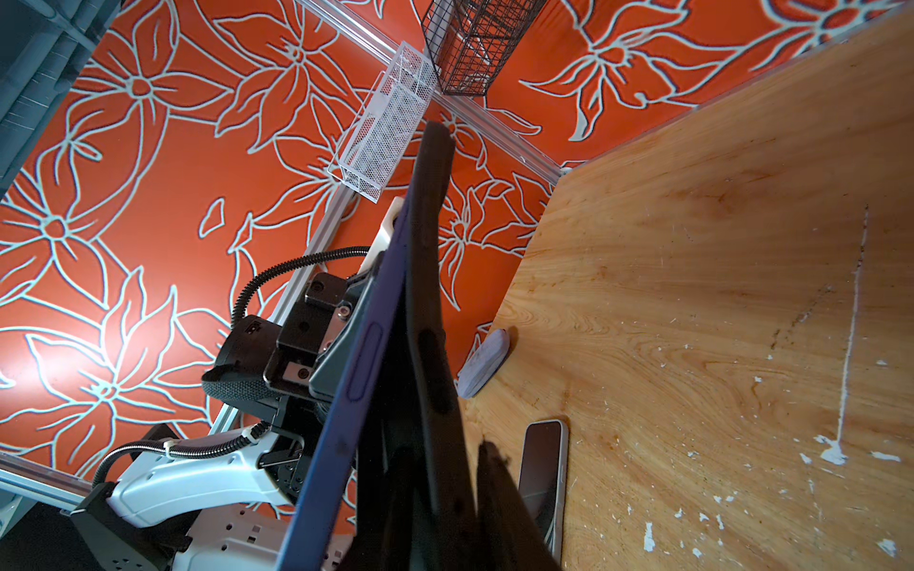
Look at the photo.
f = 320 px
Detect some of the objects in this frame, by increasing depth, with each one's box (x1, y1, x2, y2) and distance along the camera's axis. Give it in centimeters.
smartphone: [518, 419, 568, 564], 38.0 cm
white metal basket: [334, 42, 437, 203], 59.6 cm

